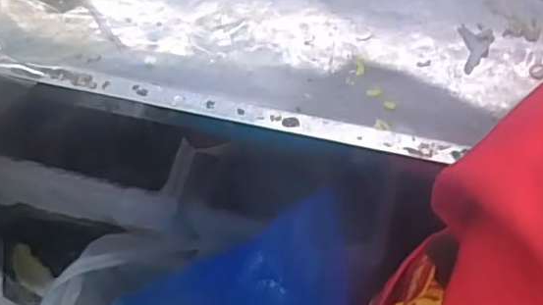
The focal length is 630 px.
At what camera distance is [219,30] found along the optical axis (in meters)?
0.617

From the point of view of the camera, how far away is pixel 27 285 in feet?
4.262

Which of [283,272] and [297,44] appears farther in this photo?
[297,44]

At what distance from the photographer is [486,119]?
0.557 metres

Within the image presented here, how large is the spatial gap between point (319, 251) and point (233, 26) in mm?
251

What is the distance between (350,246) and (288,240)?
40.2cm

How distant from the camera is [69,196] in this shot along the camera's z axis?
94.9 centimetres

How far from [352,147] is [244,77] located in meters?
0.125

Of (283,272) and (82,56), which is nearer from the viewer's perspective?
(283,272)

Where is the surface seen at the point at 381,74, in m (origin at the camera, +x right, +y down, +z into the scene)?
(0.103, -0.075, 0.592)

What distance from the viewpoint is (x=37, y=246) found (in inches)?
52.57

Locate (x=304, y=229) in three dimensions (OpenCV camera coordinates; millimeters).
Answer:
(25, 59, 496)

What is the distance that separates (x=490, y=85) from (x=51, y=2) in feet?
1.457

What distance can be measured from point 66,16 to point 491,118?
42.1cm

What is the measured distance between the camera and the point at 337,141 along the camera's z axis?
53.6 cm

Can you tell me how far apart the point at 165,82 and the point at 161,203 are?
1.215 feet

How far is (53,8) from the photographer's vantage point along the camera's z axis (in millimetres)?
632

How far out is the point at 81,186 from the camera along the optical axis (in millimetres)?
913

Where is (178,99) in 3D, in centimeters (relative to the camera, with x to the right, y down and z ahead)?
(-8.3, -4.8, 55.3)

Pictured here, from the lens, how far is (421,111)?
1.863ft
